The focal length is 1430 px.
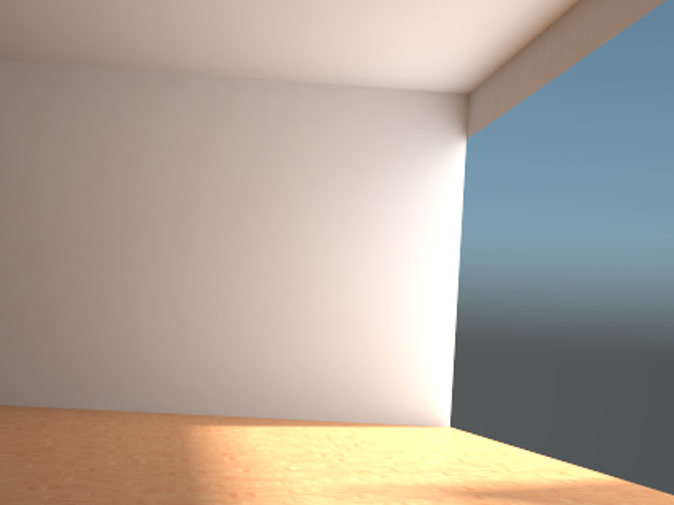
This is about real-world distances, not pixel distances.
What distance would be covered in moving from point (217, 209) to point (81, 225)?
1.61 metres

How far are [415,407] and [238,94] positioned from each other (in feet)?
14.0

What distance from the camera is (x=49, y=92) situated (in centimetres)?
1682

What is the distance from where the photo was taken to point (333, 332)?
17020 millimetres

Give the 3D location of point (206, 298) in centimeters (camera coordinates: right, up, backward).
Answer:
(-154, -55, -1687)

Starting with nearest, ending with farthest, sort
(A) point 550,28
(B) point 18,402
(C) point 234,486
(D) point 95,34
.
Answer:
(C) point 234,486
(A) point 550,28
(D) point 95,34
(B) point 18,402

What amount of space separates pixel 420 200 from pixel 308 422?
3014mm

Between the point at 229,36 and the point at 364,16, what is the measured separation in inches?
69.7

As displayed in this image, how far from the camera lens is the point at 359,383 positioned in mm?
17020

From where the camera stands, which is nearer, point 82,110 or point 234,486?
point 234,486

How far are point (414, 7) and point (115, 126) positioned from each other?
194 inches

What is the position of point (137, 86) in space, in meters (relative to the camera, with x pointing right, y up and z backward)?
(-2.34, 1.93, -16.93)

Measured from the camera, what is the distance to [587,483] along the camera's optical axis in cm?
1000

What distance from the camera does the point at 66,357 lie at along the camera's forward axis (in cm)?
1664

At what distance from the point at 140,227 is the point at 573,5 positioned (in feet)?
20.3

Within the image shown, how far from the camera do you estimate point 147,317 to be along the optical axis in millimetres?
16772

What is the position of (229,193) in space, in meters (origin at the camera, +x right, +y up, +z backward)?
(-1.28, 0.68, -16.99)

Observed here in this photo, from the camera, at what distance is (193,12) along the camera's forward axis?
45.7 ft

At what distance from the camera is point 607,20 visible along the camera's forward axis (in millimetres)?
11837

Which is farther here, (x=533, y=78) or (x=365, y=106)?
(x=365, y=106)

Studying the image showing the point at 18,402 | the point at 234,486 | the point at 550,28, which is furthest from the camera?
the point at 18,402

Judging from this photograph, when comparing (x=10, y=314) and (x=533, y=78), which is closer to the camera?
(x=533, y=78)

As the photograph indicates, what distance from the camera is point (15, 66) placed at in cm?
1679
